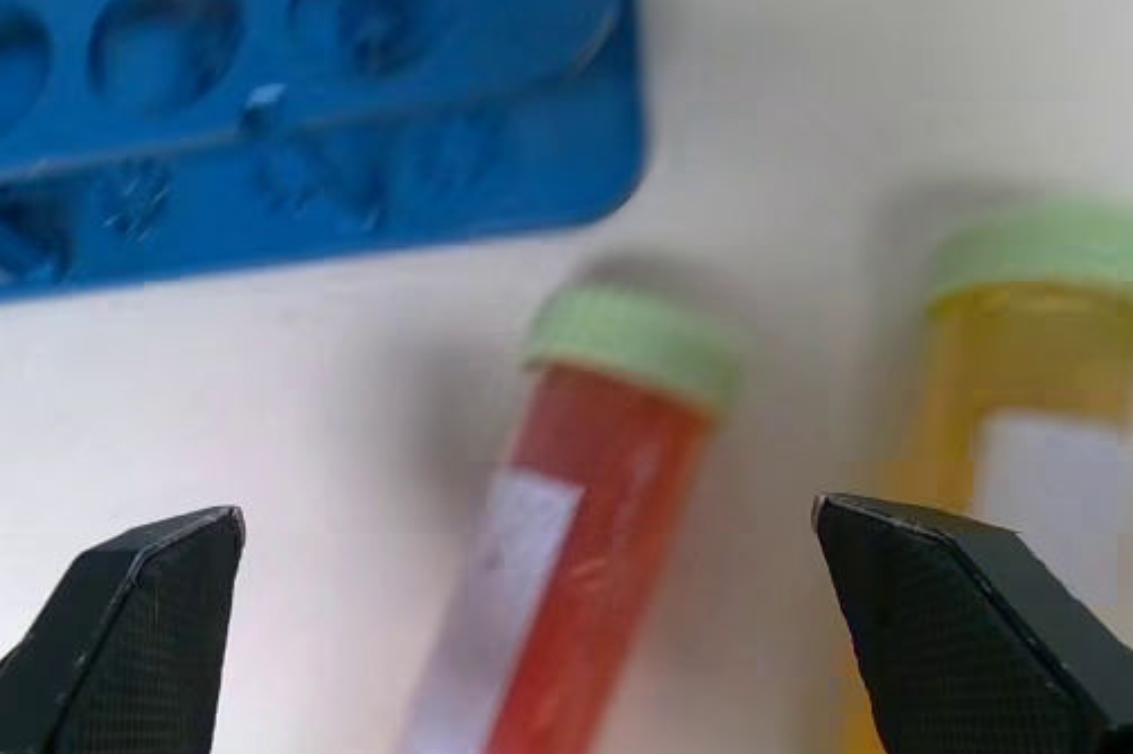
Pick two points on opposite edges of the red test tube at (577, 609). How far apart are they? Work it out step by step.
True size ≈ 2.6 cm
Edge pixels: (466, 573), (639, 630)
Size in the image = sqrt((639 - 466)^2 + (630 - 573)^2) = 182 px
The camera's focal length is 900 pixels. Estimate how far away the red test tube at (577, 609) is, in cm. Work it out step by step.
Depth = focal length * true size / size in the image = 900 * 2.6 / 182 = 12.9 cm
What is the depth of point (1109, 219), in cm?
11.8
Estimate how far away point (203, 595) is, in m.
0.09
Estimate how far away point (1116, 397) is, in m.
0.11
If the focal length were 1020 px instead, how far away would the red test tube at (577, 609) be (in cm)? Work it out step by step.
Depth = focal length * true size / size in the image = 1020 * 2.6 / 182 = 14.6 cm
